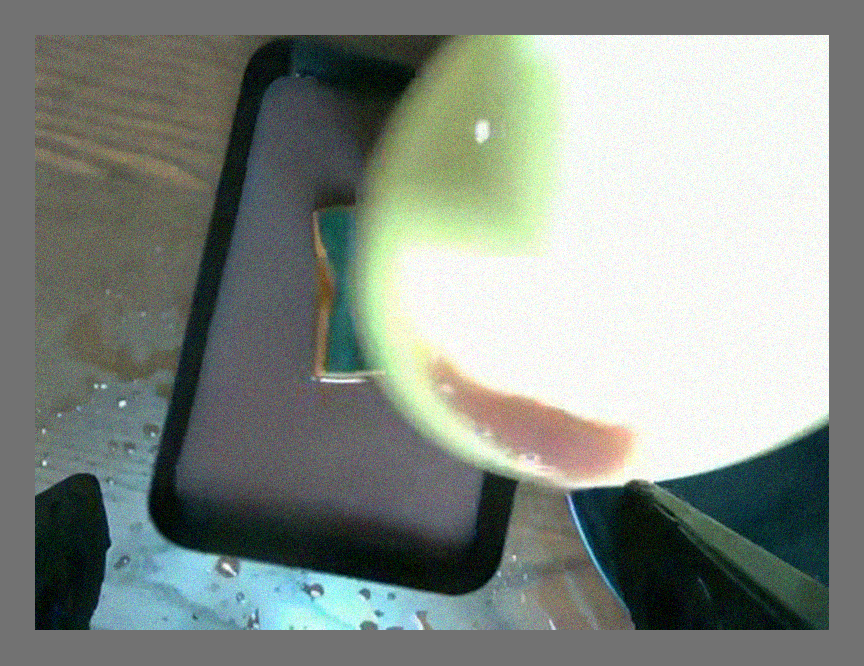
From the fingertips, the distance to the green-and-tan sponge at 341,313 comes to 23.1 cm.
